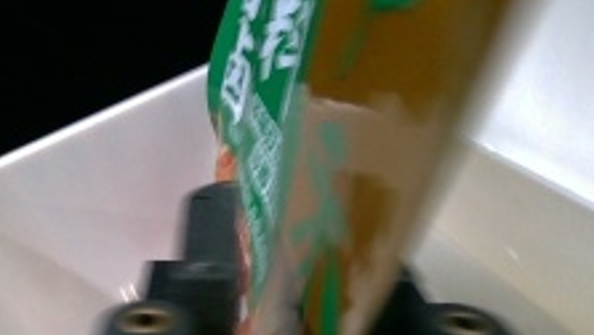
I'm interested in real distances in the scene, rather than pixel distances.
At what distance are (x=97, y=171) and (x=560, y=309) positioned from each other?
16.6 centimetres

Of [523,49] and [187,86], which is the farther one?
[523,49]

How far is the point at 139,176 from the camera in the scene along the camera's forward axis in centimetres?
20.6

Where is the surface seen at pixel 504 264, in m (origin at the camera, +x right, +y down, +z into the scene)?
(0.076, 0.036, 0.226)

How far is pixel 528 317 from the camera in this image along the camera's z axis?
0.707ft

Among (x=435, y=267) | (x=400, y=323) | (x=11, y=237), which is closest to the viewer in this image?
(x=400, y=323)

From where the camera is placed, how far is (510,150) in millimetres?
286

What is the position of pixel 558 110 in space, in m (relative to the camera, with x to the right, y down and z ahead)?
(0.108, -0.024, 0.261)

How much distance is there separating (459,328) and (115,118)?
0.484 feet

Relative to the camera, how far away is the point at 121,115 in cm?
19.2

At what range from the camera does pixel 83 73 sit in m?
0.86

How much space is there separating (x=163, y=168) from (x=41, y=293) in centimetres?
6.2

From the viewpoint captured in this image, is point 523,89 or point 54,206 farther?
point 523,89

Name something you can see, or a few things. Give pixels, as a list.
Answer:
- green-and-orange food pouch (328,134)

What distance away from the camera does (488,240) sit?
22.7 centimetres

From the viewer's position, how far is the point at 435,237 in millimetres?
251

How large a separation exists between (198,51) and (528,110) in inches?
28.36

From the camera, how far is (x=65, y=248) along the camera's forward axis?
20.2 cm
